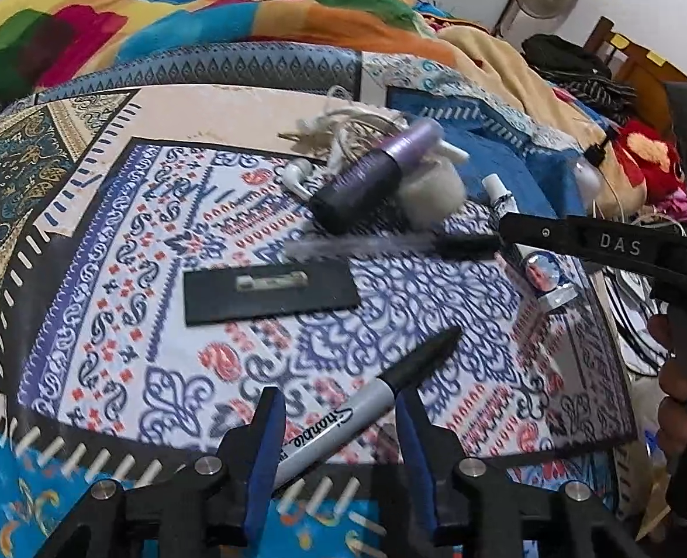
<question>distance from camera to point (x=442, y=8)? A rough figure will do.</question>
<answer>About 153 cm.</answer>
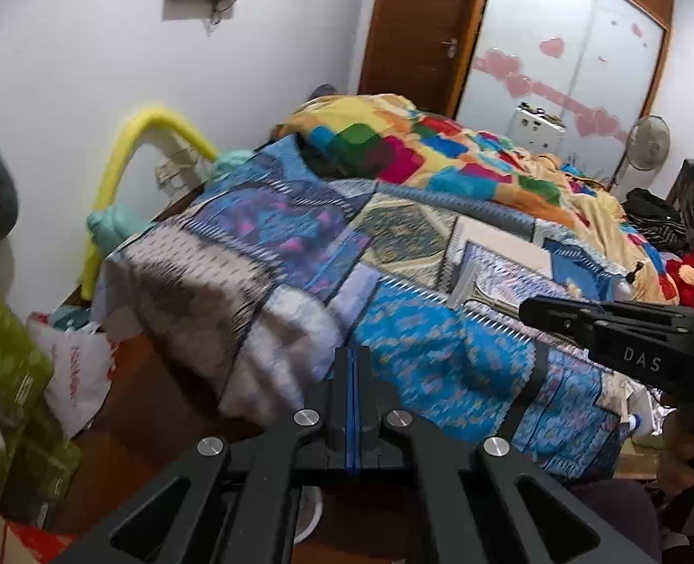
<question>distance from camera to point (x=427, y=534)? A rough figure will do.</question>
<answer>About 4 cm.</answer>
